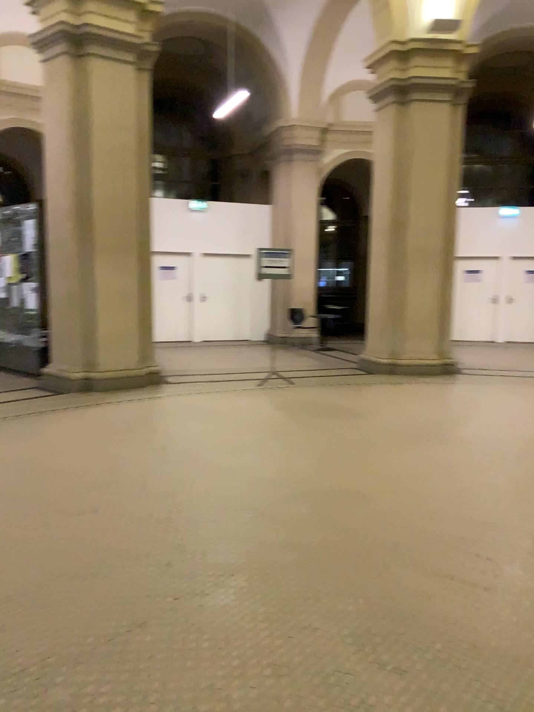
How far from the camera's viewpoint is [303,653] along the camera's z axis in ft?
7.17

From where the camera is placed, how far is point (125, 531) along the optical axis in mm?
3207

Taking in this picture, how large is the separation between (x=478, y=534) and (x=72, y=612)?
215cm

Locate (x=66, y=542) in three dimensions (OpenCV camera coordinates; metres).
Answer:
(-1.03, 1.01, 3.06)

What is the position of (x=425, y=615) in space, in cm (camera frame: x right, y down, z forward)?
(67, 111, 246)

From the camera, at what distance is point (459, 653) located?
222 cm

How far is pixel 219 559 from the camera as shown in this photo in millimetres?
2904

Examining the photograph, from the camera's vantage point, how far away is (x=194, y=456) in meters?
4.59

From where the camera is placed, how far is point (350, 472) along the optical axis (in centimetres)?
425

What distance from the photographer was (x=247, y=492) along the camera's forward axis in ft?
12.6

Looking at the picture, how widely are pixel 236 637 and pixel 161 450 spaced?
2552 mm

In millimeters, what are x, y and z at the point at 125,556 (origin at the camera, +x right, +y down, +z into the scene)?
(-696, 1029, 2916)

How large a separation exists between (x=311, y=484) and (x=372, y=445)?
1.09 metres

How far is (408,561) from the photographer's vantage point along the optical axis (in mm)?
2914

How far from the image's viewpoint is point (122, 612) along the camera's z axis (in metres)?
2.43

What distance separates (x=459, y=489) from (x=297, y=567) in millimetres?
1615
